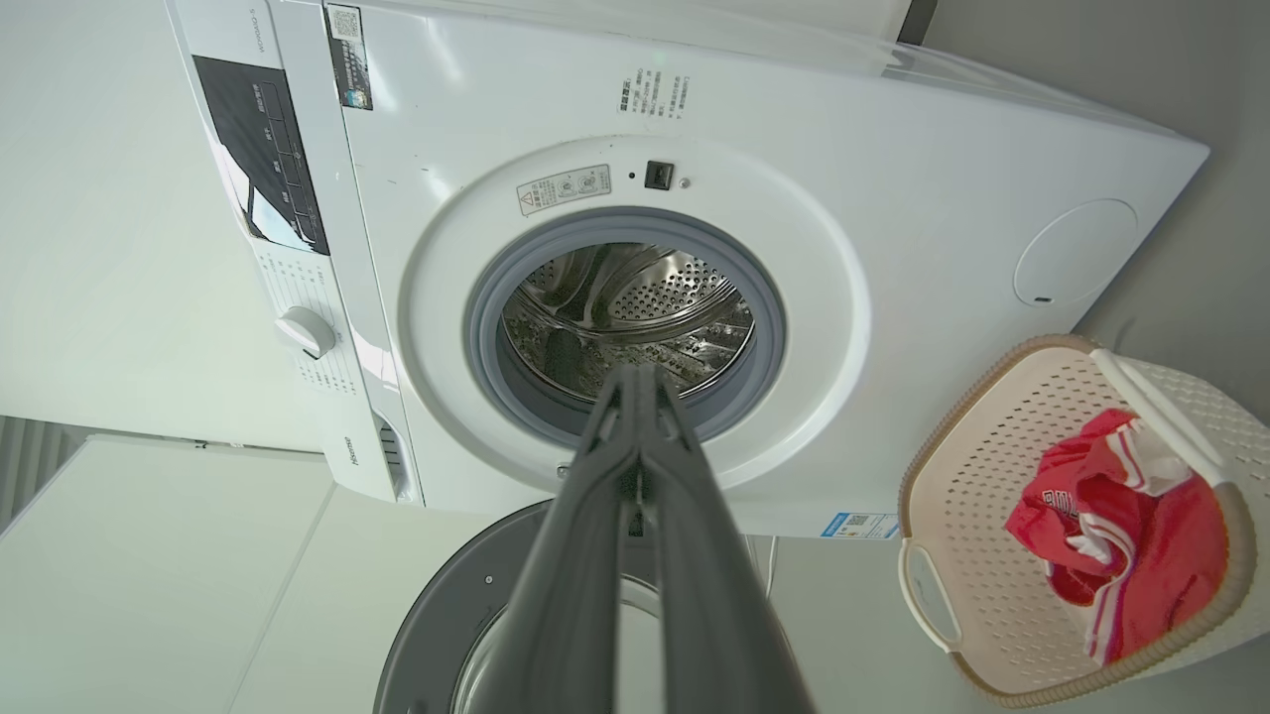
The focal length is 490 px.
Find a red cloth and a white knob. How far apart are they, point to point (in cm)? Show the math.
Red cloth: at (1117, 519), depth: about 36.5 cm
White knob: at (302, 325), depth: about 48.4 cm
Offset across the image: about 72.6 cm
Depth offset = 48.4 - 36.5 = 11.9 cm
Distance = sqrt(offset across the image^2 + depth offset^2) = sqrt(72.6^2 + 11.9^2) = 73.6 cm
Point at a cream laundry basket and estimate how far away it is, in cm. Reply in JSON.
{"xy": [1007, 633], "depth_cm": 46.5}
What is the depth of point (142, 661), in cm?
104.2
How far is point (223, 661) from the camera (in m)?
1.063
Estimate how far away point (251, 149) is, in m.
0.390
